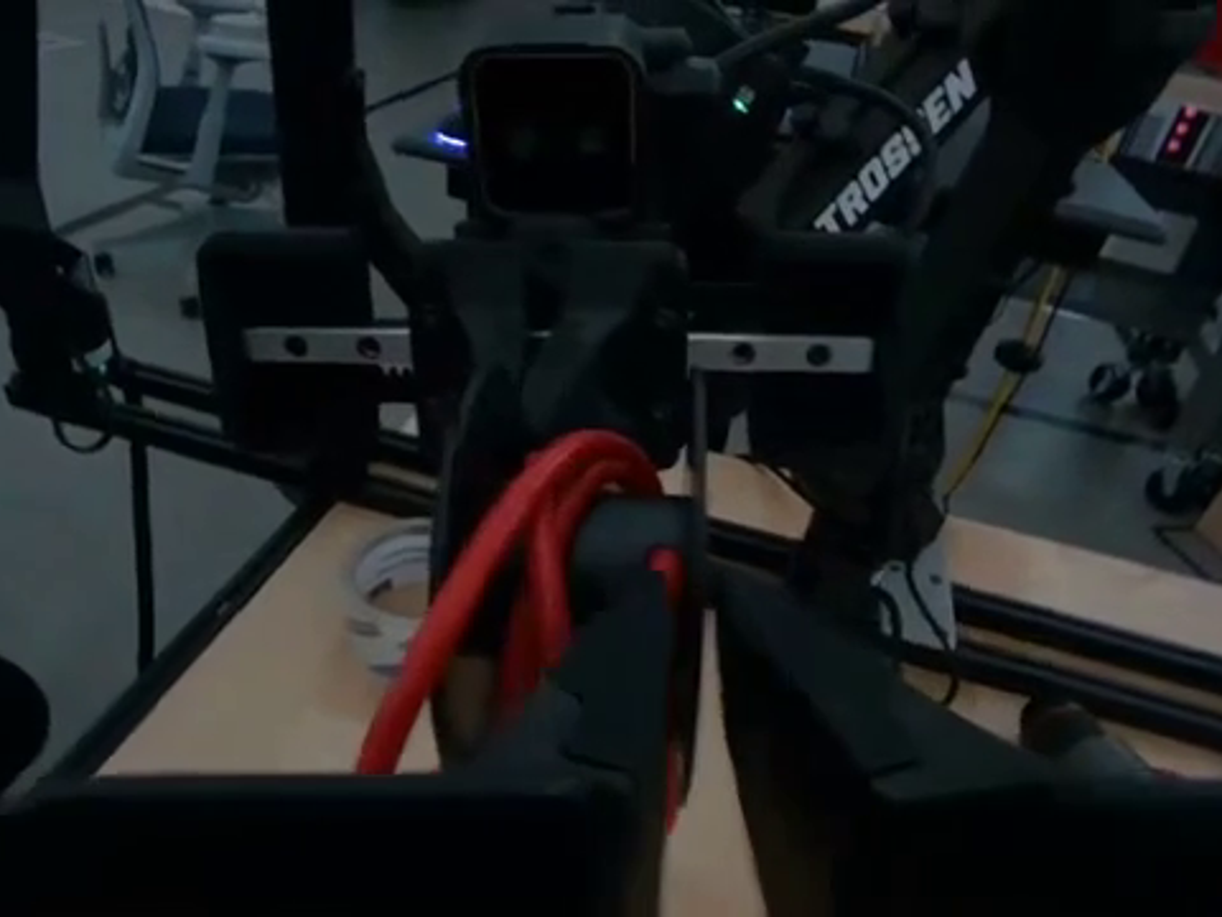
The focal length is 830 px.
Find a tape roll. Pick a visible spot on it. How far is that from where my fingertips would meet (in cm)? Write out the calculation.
Where the fingertips would meet: pixel (694, 603), depth ≈ 10.9 cm
Tape roll: pixel (393, 559), depth ≈ 52.5 cm
Ahead = object depth − fingertip depth = 52.5 − 10.9 = 41.6 cm
Right of the fingertips ≈ -15.0 cm
Down from the fingertips ≈ 4.3 cm
Total distance = √(ahead² + right² + down²) = √(41.6² + (-15.0)² + 4.3²) = 44.4 cm
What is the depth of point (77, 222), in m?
2.588
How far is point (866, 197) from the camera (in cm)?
35.0
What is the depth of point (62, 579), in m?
1.474
